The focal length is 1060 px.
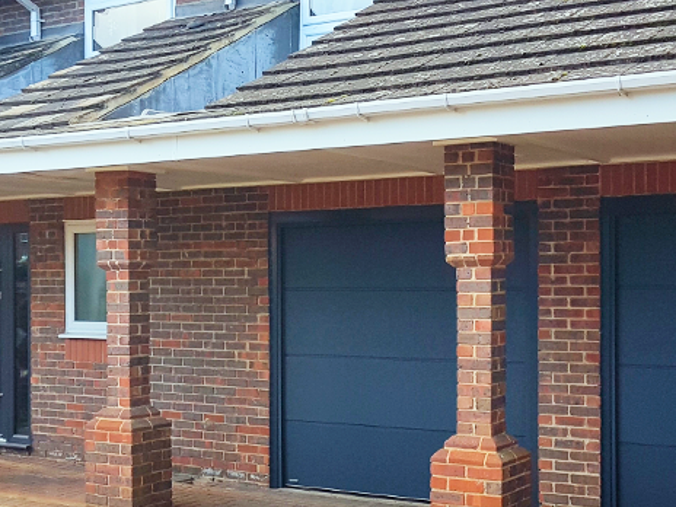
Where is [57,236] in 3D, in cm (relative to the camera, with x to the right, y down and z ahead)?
(-296, -17, 1142)

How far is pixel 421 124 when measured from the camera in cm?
639

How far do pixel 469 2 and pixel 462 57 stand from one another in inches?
51.9

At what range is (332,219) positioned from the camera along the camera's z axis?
944cm

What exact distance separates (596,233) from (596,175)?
1.45ft

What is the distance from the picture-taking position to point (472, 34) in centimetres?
734

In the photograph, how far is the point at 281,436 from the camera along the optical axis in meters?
9.78

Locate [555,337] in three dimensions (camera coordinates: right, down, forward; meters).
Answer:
(1.69, 0.65, 8.17)

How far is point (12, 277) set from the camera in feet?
39.1

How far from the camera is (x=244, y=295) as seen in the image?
994 centimetres

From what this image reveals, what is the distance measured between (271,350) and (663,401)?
3622 mm

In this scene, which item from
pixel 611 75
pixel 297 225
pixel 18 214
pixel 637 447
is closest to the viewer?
pixel 611 75

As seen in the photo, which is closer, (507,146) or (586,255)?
(507,146)

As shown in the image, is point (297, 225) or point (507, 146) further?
point (297, 225)

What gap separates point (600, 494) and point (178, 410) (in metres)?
4.27

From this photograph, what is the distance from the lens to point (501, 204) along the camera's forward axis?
6698 mm

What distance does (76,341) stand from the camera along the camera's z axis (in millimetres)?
11146

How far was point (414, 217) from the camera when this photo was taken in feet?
29.4

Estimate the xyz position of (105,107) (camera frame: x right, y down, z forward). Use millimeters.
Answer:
(-1820, -1147, 8491)

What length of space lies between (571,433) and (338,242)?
2703mm

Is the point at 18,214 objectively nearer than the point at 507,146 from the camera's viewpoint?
No

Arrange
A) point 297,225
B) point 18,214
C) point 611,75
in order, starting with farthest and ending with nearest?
point 18,214, point 297,225, point 611,75

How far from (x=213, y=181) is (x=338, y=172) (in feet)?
4.18
